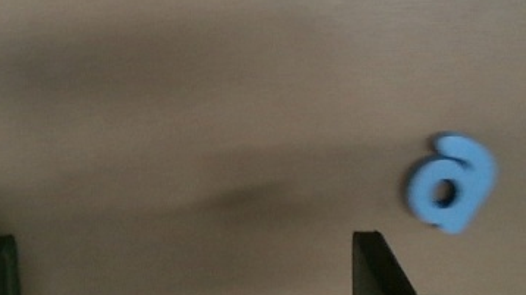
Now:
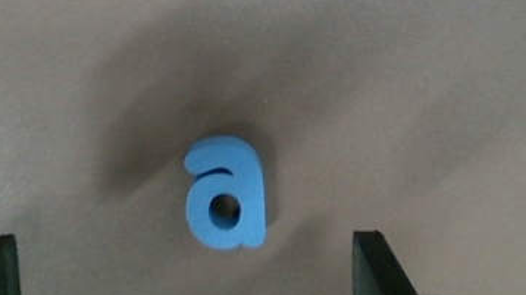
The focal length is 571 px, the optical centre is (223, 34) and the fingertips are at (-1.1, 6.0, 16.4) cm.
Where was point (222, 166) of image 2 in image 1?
[461, 157]
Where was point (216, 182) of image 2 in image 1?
[449, 168]
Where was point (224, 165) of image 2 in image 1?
[463, 156]
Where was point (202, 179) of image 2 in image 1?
[439, 161]
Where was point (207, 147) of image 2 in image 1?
[463, 137]
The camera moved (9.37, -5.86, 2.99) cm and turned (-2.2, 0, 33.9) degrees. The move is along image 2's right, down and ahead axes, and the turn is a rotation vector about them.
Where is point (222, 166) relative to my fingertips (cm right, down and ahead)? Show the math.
Match in image 1: (461, 157)
Lens distortion: small
Without the rotation = (461, 157) rotated by (2.2, 0, -33.9) degrees = (482, -17)
Parallax in x = 482 - 222 = 260 px
Pixels from centre = 482 - 223 = 259 px
Depth = (focal length * move right - pixels from centre * move ahead) / parallax = (571 * 9.37 - 259 * 2.99) / 260 = (5350.27 - 774.41) / 260 = 4575.86 / 260 = 17.6 cm
Right of the camera = (x - centre x) * depth / focal length = (222 - 223) * 17.6 / 571 = 0.0 cm
Down from the camera = (y - centre y) * depth / focal length = (166 - 34) * 17.6 / 571 = 4.1 cm
From the fingertips = (right, down, depth) - fingertips = (0.0, 4.1, 17.6) - (-1.1, 6.0, 16.4) = (1.1, -1.9, 1.2) cm
Between the fingers? maybe
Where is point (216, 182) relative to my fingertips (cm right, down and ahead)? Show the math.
Match in image 1: (449, 168)
Lens distortion: small
Without the rotation = (449, 168) rotated by (2.2, 0, -33.9) degrees = (478, -1)
Parallax in x = 478 - 216 = 262 px
Pixels from centre = 478 - 223 = 255 px
Depth = (focal length * move right - pixels from centre * move ahead) / parallax = (571 * 9.37 - 255 * 2.99) / 262 = (5350.27 - 762.45) / 262 = 4587.82 / 262 = 17.5 cm
Right of the camera = (x - centre x) * depth / focal length = (216 - 223) * 17.5 / 571 = -0.2 cm
Down from the camera = (y - centre y) * depth / focal length = (182 - 34) * 17.5 / 571 = 4.5 cm
From the fingertips = (right, down, depth) - fingertips = (-0.2, 4.5, 17.5) - (-1.1, 6.0, 16.4) = (0.9, -1.5, 1.1) cm
Between the fingers? maybe
